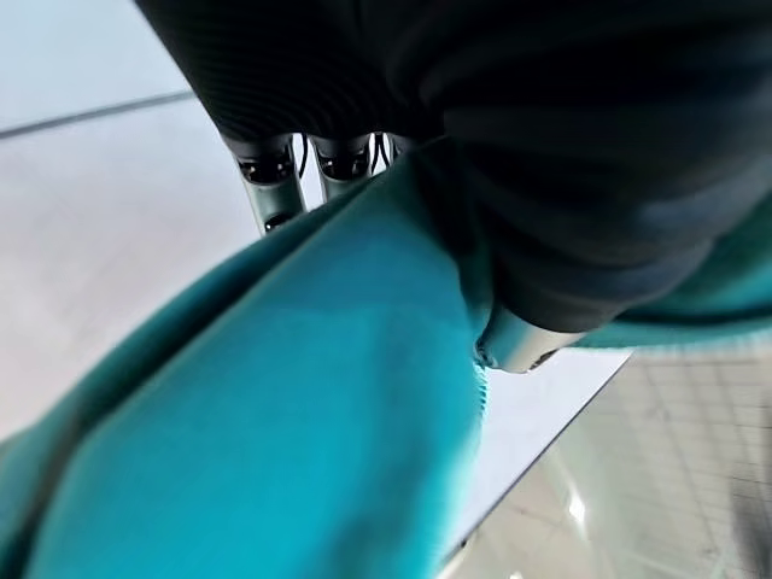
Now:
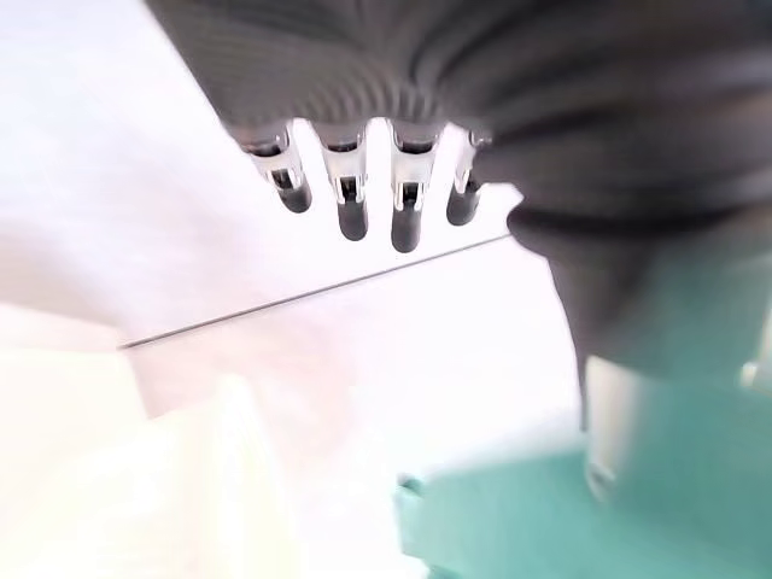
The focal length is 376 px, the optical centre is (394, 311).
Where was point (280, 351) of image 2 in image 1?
out of view
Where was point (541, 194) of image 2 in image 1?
on the gripper
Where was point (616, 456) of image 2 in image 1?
moved
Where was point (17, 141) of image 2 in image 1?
out of view
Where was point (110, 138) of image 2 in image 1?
out of view
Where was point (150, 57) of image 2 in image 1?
out of view
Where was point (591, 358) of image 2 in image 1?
on the gripper
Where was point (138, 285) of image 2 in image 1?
out of view
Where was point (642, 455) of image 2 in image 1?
moved
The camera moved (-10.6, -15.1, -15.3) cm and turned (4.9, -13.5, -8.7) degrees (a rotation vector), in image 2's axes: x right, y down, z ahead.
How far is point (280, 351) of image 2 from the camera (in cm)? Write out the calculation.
In image 1: out of view, so can't triangulate
Estimated depth ≈ 53.6 cm
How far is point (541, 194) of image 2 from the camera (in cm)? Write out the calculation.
In image 1: it moves with the camera, so can't triangulate
Estimated depth ≈ 6.0 cm
